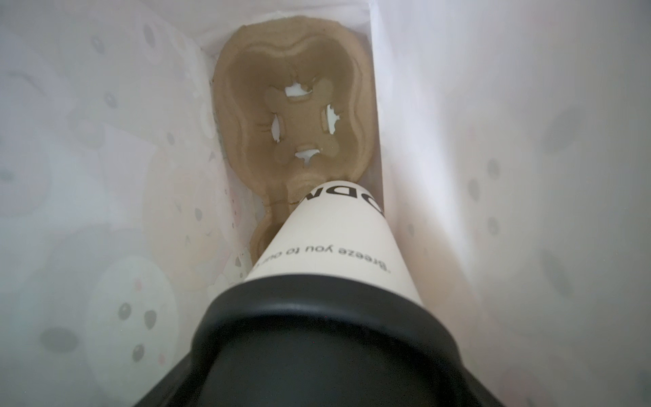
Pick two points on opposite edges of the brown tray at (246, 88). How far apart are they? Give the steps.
True size ≈ 12.1 cm
Opposite edges: (224, 150), (376, 110)
Apparent size = sqrt((376 - 224)^2 + (150 - 110)^2) = 157 px
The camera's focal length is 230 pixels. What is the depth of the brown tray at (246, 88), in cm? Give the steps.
Depth = focal length * true size / apparent size = 230 * 12.1 / 157 = 17.7 cm
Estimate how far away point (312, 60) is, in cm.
16.1
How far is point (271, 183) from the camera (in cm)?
19.2
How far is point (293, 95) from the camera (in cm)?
18.4
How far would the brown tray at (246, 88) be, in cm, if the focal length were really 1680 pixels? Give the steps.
Depth = focal length * true size / apparent size = 1680 * 12.1 / 157 = 129.5 cm
